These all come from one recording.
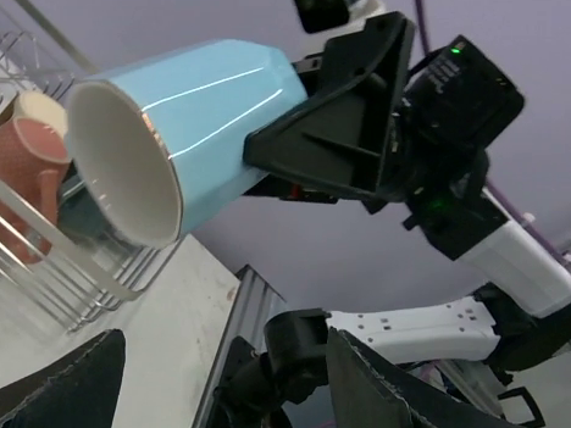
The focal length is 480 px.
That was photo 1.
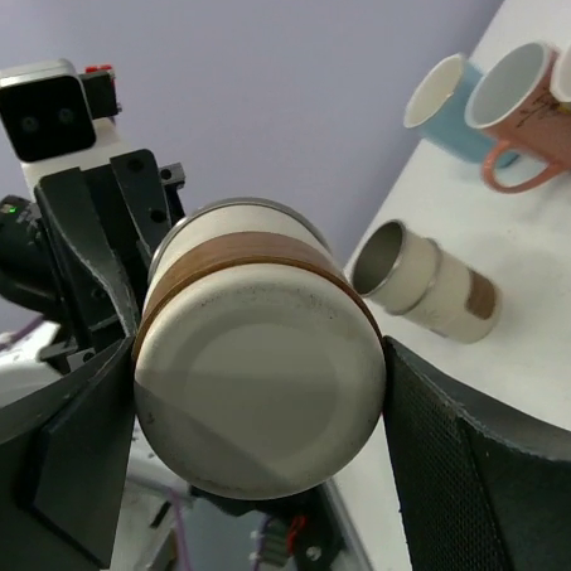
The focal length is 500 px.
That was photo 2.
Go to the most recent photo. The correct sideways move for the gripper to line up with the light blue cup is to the right.
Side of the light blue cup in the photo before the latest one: left.
